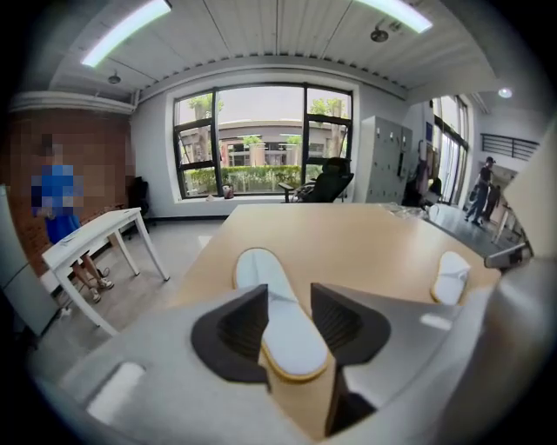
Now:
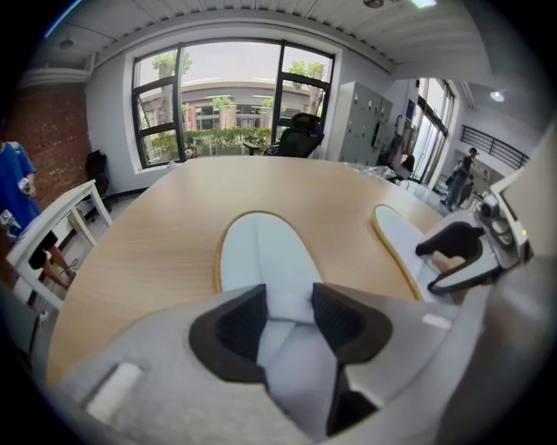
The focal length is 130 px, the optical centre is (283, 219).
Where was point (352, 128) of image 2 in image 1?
[377, 161]
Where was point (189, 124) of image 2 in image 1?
[223, 160]
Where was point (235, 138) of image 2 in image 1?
[266, 175]
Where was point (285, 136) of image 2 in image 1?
[319, 179]
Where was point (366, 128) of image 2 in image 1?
[391, 159]
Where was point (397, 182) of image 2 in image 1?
[426, 208]
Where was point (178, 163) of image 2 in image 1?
[216, 198]
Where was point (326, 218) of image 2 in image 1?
[377, 275]
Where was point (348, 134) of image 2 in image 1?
[374, 168]
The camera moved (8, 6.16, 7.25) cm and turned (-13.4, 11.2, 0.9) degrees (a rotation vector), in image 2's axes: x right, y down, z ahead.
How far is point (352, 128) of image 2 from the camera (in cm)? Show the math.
In image 1: (377, 161)
Lens distortion: too large to triangulate
Depth by eye ~ 158.9 cm
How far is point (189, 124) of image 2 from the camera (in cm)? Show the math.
In image 1: (223, 160)
Lens distortion: too large to triangulate
Depth by eye ~ 164.0 cm
